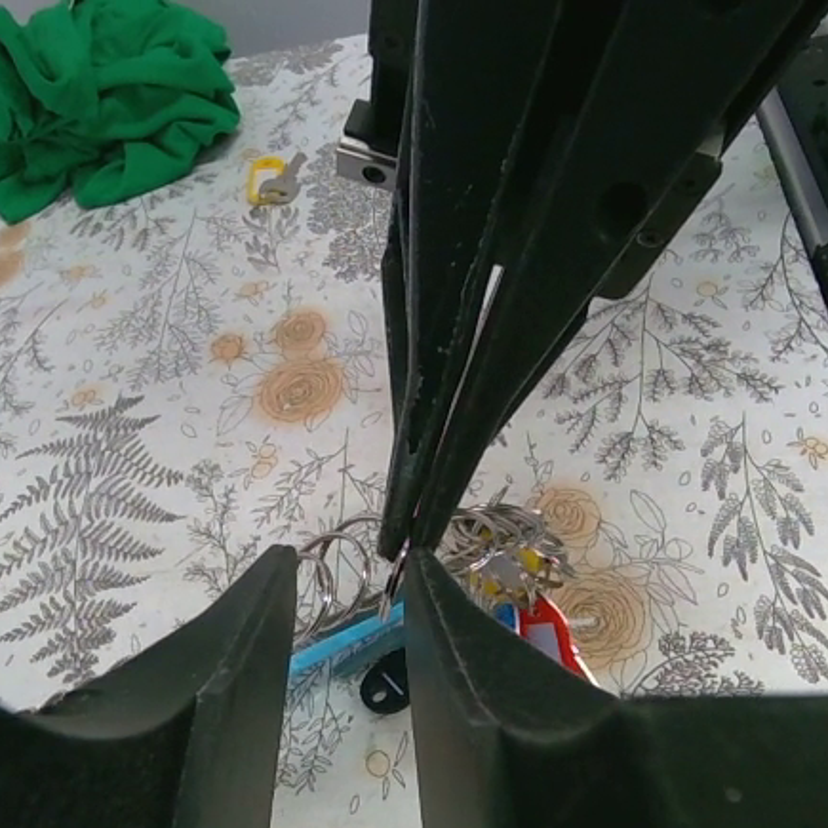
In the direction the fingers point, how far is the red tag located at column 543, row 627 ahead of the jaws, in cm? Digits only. 3.0
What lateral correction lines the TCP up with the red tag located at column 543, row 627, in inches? right: 2.4
